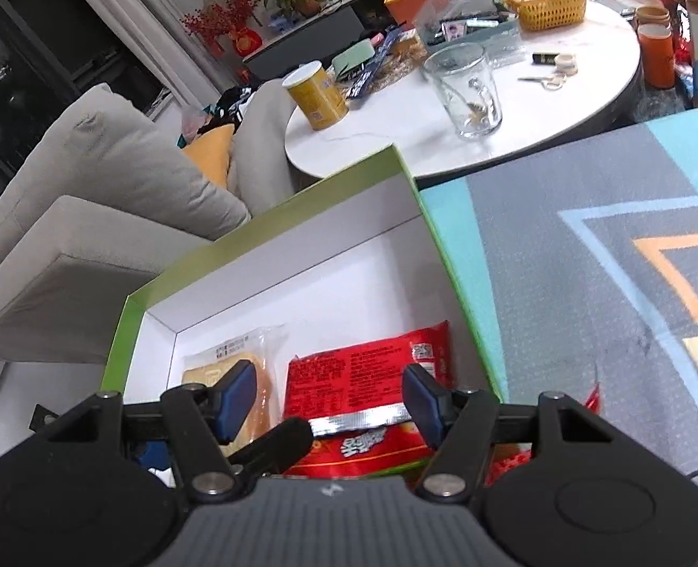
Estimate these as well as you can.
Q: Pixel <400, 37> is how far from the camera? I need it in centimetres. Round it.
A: 71 cm
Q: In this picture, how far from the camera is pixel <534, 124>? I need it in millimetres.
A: 432 mm
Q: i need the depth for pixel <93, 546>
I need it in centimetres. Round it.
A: 4 cm
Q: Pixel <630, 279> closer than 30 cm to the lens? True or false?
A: True
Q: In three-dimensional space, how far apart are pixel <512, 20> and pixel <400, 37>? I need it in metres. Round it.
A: 0.27 m
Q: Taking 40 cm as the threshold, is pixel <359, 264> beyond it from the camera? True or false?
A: False
